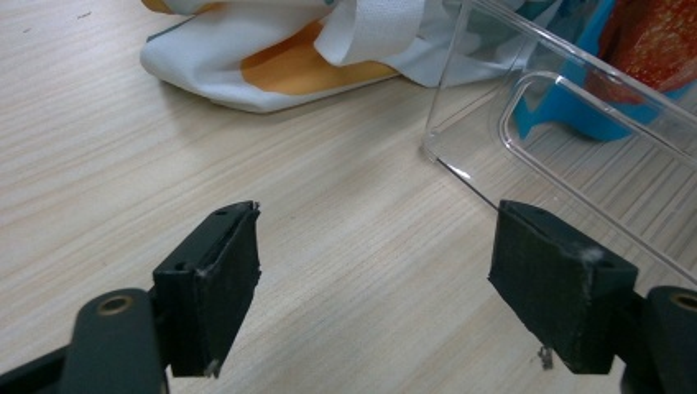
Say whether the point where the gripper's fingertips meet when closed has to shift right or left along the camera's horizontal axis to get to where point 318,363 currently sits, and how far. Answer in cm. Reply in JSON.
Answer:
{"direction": "left", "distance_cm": 2.1}

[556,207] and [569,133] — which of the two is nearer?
[556,207]

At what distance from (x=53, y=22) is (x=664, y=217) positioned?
0.36 m

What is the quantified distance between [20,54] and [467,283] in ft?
0.88

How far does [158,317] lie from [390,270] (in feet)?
0.31

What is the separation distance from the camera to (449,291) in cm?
13.8

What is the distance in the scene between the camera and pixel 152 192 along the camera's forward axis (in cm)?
15.6

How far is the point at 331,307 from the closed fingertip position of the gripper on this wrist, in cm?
4.3

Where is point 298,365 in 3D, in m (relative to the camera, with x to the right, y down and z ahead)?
(-0.017, 0.058, 0.121)

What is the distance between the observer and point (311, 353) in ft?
0.40

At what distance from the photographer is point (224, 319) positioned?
0.07m

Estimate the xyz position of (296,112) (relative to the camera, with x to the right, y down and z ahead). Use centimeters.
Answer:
(-2.7, -4.5, 18.9)

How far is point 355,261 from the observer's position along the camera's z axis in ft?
0.47

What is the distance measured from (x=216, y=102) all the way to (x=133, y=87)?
0.05m

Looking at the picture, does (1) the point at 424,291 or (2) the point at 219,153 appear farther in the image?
(2) the point at 219,153

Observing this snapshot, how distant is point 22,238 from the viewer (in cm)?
14.0

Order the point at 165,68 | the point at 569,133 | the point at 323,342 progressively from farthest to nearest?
the point at 569,133 > the point at 165,68 > the point at 323,342

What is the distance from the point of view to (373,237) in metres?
0.15

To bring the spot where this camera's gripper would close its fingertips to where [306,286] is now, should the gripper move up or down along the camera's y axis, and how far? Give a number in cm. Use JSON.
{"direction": "down", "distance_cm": 2.8}

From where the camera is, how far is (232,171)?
0.17 metres

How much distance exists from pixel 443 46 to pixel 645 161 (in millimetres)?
123

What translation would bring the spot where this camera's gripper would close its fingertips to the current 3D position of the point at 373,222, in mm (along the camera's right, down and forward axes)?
(1, 5, 42)

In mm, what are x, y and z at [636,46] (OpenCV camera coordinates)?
(123, -64, 150)

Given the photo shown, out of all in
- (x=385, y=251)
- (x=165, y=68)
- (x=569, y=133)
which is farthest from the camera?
(x=569, y=133)

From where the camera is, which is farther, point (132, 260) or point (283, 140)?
point (283, 140)

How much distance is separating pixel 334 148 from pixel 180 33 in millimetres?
93

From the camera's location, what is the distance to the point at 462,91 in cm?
20.5
